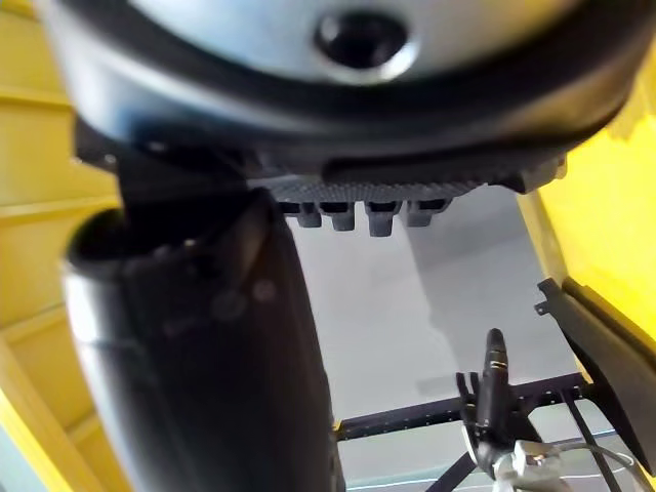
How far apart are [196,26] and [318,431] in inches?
3.13

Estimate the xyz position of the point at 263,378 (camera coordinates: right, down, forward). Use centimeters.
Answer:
(-1.3, 2.4, 5.8)

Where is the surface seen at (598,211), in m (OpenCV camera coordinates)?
(0.249, -0.038, 0.290)

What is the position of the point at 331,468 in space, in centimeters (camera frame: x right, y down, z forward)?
(-0.1, 5.5, 7.8)

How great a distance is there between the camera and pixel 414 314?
74.3 cm

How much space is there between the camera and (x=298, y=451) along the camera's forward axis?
0.214ft

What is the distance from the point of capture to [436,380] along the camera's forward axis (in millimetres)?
767

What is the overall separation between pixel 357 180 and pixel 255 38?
0.033 meters

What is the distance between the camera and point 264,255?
0.198ft

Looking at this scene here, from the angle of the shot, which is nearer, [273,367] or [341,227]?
[273,367]

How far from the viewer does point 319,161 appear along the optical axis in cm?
6.3

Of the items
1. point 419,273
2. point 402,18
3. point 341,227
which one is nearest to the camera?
point 402,18

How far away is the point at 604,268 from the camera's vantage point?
1.035ft

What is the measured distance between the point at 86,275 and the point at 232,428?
35 millimetres

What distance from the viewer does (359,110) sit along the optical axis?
0.054 meters

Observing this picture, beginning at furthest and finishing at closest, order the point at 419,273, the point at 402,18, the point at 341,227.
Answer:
the point at 419,273, the point at 341,227, the point at 402,18

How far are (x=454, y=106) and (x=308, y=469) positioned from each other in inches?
3.12

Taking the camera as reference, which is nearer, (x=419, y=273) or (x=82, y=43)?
(x=82, y=43)

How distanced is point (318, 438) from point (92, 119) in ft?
0.255

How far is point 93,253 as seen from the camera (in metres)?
0.049

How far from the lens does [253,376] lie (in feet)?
0.186

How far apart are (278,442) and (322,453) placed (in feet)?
0.051
